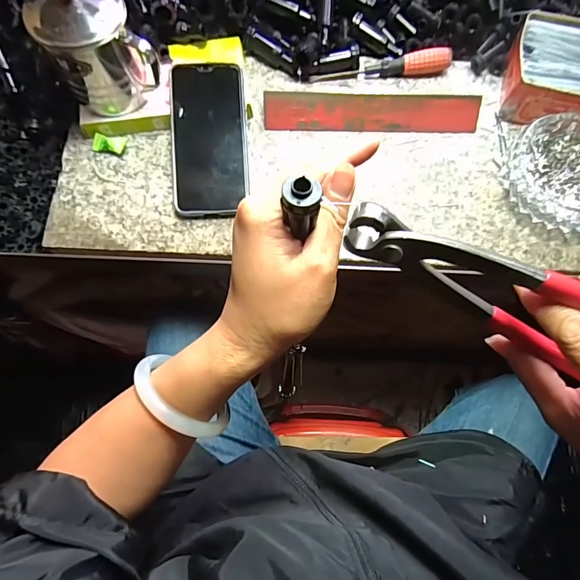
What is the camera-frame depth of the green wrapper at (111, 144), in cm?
39.9
